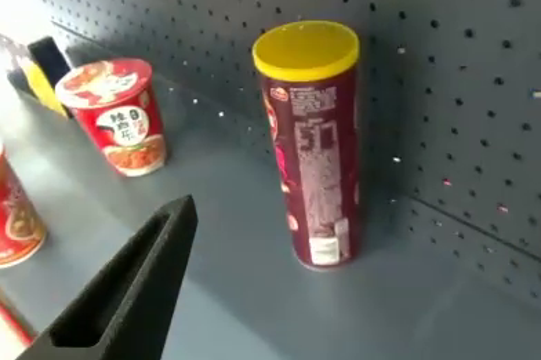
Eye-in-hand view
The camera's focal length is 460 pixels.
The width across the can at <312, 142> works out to 6.5 centimeters.
